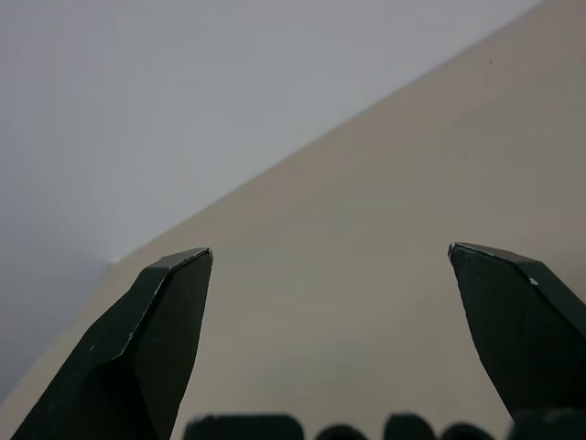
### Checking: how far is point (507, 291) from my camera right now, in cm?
7.7 centimeters.

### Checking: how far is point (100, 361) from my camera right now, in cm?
5.7 centimeters.

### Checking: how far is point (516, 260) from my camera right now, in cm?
7.7 centimeters.

